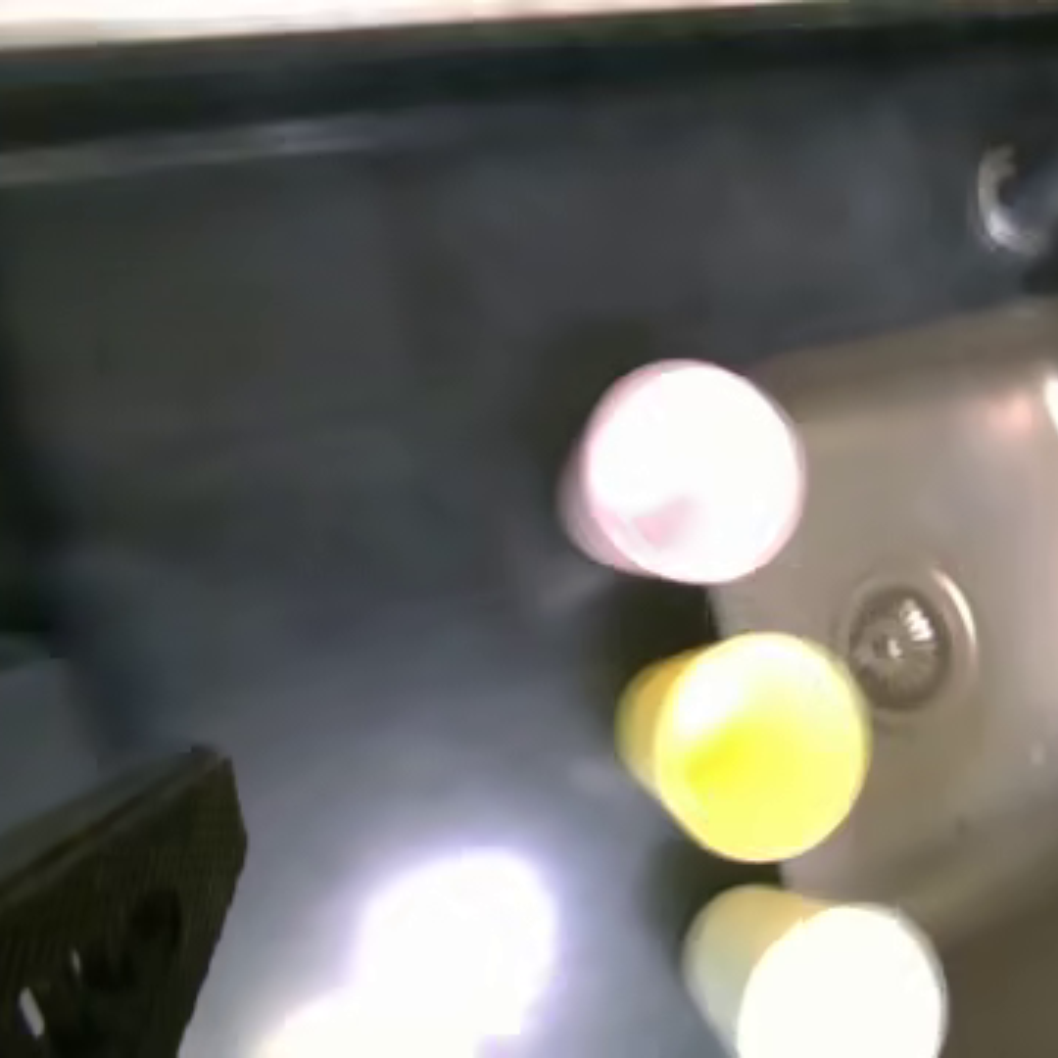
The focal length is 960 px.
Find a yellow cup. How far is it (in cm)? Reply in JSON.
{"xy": [742, 724], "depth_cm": 35.9}
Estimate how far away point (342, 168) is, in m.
0.386
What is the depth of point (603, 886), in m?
0.389
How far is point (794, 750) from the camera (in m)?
0.350
